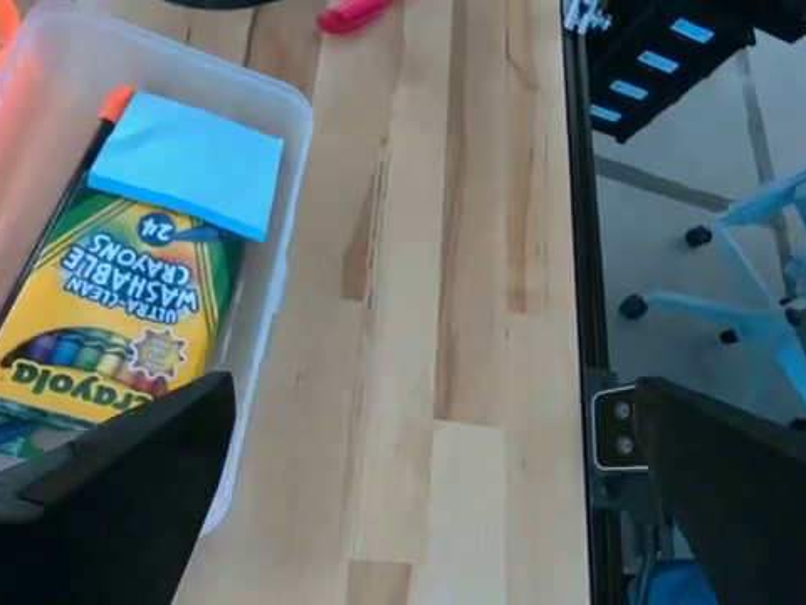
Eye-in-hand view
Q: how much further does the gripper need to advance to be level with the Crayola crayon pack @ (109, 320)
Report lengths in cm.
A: The Crayola crayon pack @ (109, 320): 10.5 cm.
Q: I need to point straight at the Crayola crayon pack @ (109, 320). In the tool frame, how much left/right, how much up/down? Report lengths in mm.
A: Go 125 mm to the left and 23 mm down.
